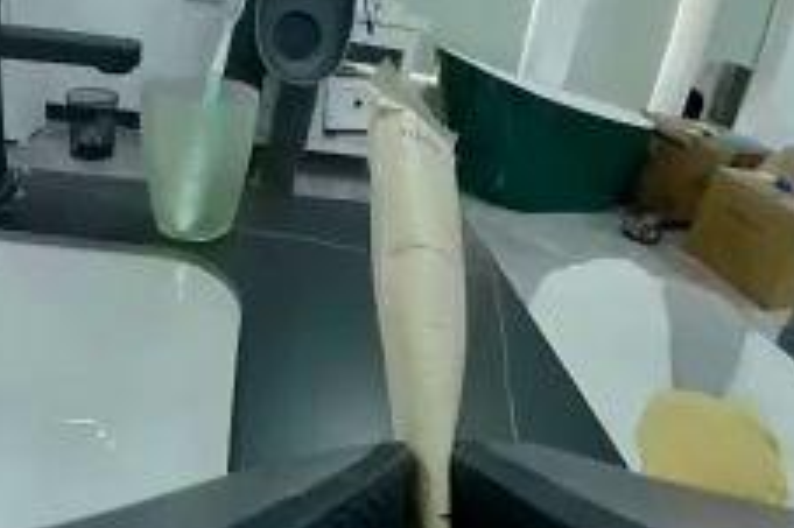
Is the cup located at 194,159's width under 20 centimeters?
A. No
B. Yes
B
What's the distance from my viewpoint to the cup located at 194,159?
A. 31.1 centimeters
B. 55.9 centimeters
A
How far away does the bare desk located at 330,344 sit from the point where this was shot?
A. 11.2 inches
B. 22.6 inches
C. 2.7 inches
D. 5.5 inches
A
